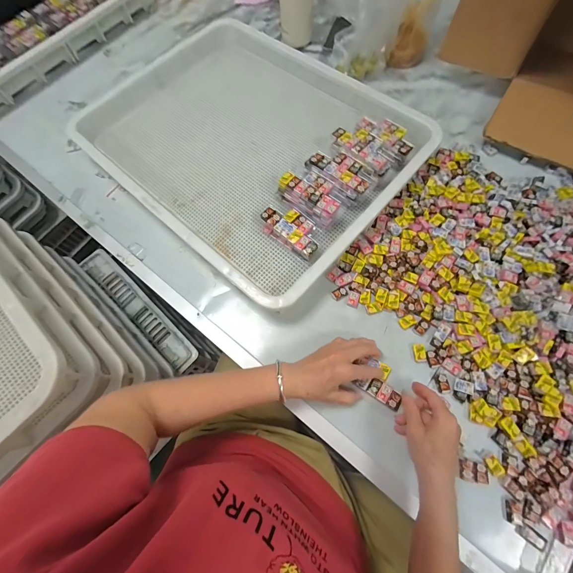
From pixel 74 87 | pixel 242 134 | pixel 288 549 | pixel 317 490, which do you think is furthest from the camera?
pixel 74 87

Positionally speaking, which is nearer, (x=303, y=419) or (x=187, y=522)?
(x=187, y=522)

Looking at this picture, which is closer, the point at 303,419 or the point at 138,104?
the point at 303,419

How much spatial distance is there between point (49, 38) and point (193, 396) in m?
0.998

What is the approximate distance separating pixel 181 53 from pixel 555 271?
2.997 feet

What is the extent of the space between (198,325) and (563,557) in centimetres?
58.2

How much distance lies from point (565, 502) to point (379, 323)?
32.1cm

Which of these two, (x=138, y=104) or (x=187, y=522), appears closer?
(x=187, y=522)

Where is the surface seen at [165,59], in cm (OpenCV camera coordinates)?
(-29.6, -55.6, 70.2)

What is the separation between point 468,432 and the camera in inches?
16.44

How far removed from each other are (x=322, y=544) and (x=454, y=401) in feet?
0.935

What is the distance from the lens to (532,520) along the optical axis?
370 mm

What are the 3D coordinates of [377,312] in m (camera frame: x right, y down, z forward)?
(0.155, 0.044, 0.487)

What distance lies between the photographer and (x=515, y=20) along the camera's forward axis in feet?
1.763

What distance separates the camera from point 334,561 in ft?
0.844

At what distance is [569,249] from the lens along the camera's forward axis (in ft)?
1.579

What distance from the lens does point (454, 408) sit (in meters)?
0.430

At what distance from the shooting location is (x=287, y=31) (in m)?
0.738

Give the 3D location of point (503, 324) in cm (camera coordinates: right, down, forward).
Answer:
(33.5, 5.9, 44.3)

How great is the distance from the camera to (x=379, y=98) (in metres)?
0.600

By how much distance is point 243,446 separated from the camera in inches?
16.36

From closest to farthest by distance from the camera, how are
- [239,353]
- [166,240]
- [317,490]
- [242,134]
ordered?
[317,490] → [239,353] → [166,240] → [242,134]

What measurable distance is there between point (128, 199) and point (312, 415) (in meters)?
0.564
